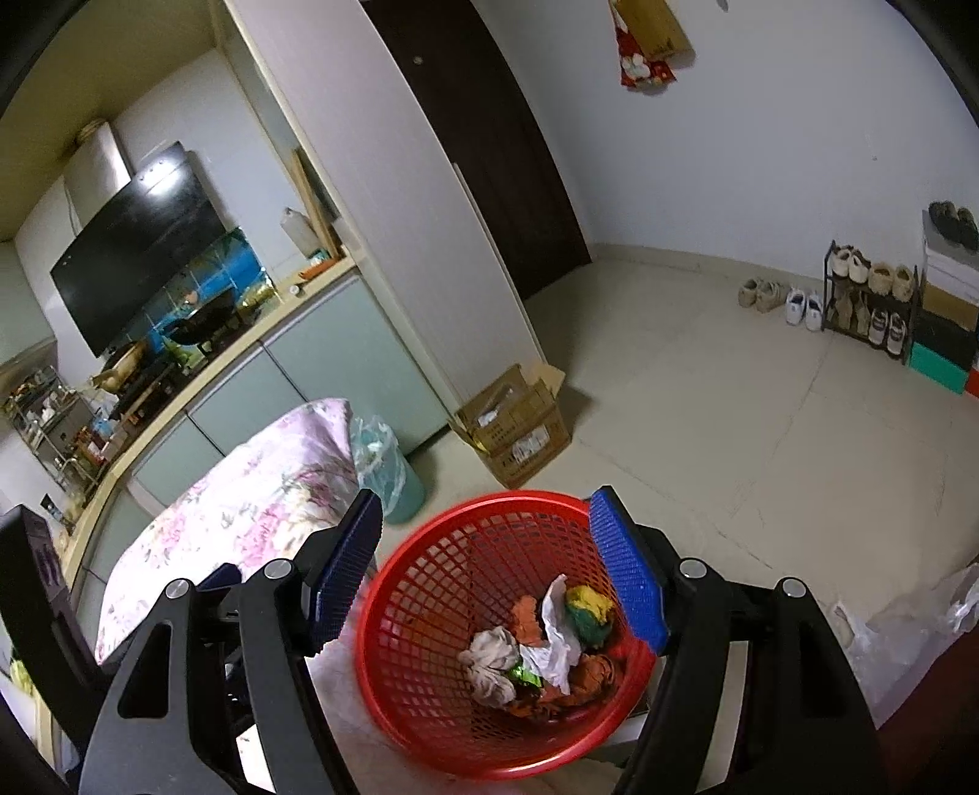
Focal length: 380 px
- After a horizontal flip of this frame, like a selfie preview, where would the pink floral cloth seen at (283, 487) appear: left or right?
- Right.
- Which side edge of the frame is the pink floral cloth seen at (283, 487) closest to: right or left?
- Left.
